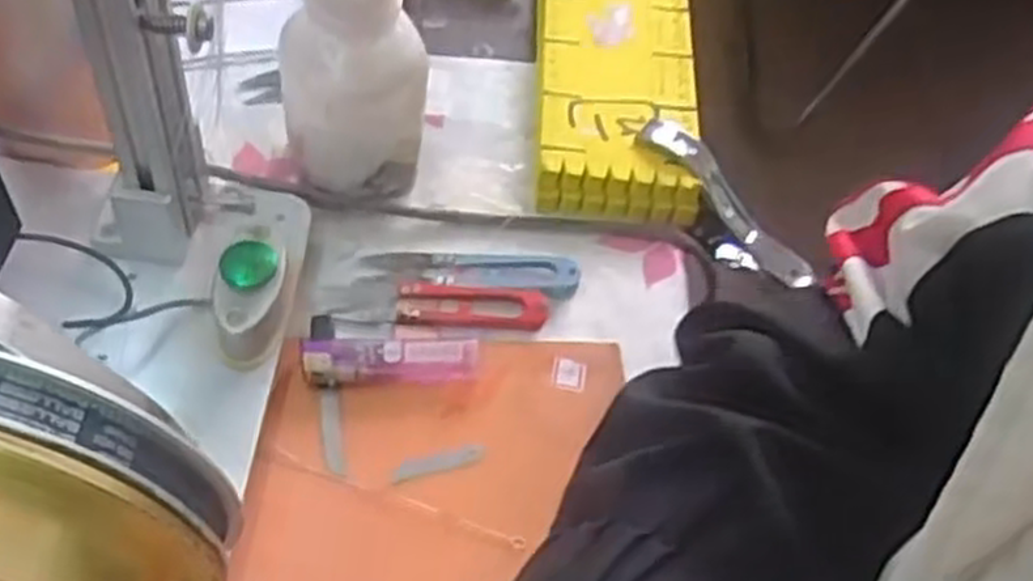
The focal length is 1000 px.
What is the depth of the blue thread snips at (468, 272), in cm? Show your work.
Endpoints: (355, 261), (580, 279)
True size ≈ 10.7 cm
Size in pixels = √((580 - 355)² + (279 - 261)²) = 226 px
Depth = focal length × true size / size in pixels = 1000 × 10.7 / 226 = 47.3 cm
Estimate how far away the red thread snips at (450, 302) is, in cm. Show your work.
Endpoints: (321, 295), (551, 312)
True size ≈ 10.6 cm
Size in pixels = √((551 - 321)² + (312 - 295)²) = 231 px
Depth = focal length × true size / size in pixels = 1000 × 10.6 / 231 = 45.9 cm
